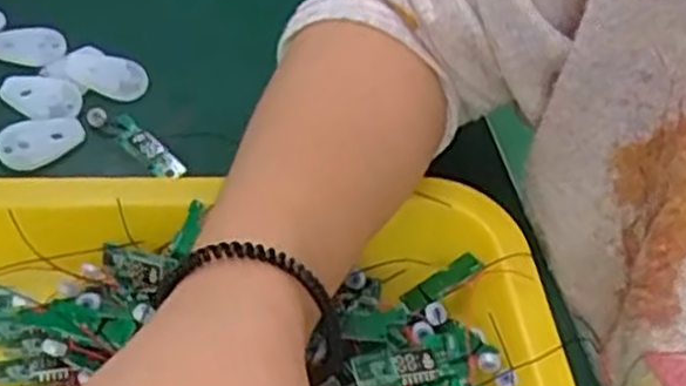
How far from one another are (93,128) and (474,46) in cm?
17.2

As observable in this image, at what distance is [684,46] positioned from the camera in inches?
10.25

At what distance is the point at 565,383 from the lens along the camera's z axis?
29.7 centimetres

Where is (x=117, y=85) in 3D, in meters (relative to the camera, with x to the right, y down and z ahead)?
(-0.103, -0.050, 0.391)

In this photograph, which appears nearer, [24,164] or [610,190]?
[610,190]

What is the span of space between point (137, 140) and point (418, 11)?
0.140 m

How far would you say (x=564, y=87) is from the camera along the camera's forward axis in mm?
293

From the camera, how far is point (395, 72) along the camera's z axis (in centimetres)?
31.5

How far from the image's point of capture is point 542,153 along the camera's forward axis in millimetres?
325

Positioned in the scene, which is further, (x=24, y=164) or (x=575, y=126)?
(x=24, y=164)

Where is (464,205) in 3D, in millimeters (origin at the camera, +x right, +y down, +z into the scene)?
(49, 5, 339)

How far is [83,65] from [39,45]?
26 millimetres

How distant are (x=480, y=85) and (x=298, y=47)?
0.240 feet

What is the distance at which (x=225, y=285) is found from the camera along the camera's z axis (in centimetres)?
21.6

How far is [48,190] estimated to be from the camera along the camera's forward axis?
31.7 cm

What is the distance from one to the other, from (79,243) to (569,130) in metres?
0.185

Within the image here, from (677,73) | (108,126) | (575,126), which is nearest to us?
(677,73)

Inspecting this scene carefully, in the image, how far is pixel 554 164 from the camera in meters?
0.323

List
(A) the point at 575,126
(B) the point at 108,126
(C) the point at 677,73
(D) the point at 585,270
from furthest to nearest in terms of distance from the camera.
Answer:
(B) the point at 108,126 → (D) the point at 585,270 → (A) the point at 575,126 → (C) the point at 677,73

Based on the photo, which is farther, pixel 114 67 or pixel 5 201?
pixel 114 67

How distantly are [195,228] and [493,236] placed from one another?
0.375 feet

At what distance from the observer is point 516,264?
322 millimetres

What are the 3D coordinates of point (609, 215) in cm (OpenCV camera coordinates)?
(9.9, 0.8, 31.6)
